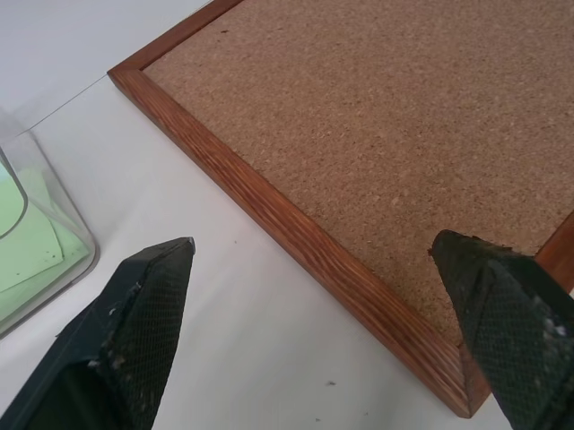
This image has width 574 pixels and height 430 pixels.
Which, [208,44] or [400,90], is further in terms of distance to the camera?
[208,44]

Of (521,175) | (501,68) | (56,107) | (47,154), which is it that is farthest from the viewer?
(56,107)

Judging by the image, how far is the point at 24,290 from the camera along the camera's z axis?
0.582ft

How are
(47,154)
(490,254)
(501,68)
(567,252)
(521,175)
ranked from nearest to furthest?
1. (490,254)
2. (567,252)
3. (521,175)
4. (501,68)
5. (47,154)

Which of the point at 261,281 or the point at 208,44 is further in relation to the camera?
the point at 208,44

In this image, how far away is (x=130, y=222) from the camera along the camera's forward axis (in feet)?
0.659

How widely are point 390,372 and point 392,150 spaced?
0.110 meters

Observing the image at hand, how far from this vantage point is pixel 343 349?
152mm

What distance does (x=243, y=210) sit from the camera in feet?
0.635

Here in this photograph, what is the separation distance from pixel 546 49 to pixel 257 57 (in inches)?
7.05

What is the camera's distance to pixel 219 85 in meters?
0.234

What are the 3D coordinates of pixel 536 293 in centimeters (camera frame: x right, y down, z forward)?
(4.5, 1.4, 6.3)

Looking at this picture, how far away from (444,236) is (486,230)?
8.2 cm

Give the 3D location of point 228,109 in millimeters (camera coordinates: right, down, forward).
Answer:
(-37, -68, 223)

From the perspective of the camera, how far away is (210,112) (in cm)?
22.3

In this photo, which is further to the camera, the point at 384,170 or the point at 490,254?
the point at 384,170

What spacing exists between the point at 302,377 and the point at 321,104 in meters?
0.151

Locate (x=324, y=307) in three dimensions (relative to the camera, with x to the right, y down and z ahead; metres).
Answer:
(0.017, 0.041, 0.162)

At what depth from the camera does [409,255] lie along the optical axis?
0.161 meters

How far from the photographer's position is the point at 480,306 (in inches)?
3.04

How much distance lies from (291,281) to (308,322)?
0.021 meters

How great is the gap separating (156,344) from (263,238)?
4.41 inches

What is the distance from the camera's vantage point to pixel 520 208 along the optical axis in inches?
6.44
